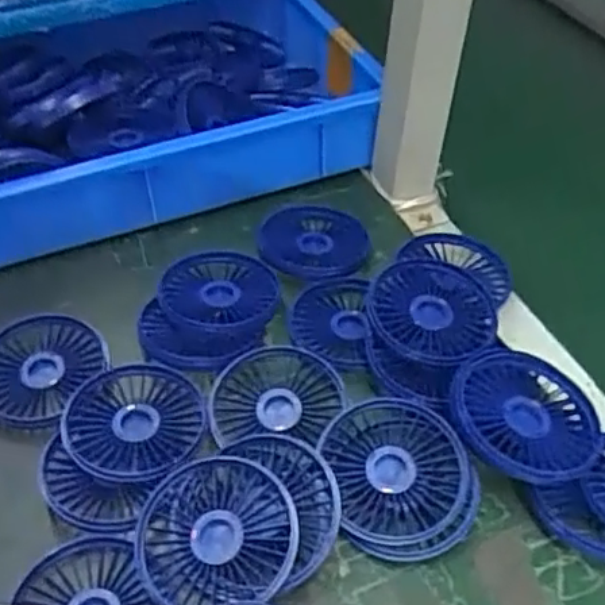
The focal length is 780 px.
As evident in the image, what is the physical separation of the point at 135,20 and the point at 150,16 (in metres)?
0.02

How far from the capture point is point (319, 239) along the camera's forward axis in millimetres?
619

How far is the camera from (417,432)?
0.48 m

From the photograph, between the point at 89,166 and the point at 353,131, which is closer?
the point at 89,166

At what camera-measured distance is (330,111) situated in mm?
628

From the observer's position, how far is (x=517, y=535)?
45.7 centimetres

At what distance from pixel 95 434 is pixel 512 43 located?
0.66 m

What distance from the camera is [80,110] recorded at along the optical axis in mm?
640

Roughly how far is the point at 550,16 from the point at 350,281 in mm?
551

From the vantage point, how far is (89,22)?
0.75 m

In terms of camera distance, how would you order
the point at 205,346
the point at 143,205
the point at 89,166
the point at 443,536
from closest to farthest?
the point at 443,536 < the point at 205,346 < the point at 89,166 < the point at 143,205

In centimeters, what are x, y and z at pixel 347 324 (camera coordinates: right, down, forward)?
(3.2, 1.6, 55.9)

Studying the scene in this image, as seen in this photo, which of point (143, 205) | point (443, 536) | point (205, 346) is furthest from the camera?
point (143, 205)

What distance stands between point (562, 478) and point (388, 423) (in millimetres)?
105

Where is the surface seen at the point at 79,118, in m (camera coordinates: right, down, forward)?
(-0.183, -0.151, 0.637)

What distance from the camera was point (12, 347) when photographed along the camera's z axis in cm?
54.4

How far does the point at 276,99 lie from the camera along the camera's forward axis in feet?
2.28

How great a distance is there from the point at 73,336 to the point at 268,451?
178 mm

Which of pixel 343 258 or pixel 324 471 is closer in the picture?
pixel 324 471

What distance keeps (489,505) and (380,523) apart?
0.07 meters

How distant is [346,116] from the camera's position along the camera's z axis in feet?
2.10

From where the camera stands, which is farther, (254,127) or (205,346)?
(254,127)

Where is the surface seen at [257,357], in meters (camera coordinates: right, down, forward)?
(-0.031, 0.037, 0.529)
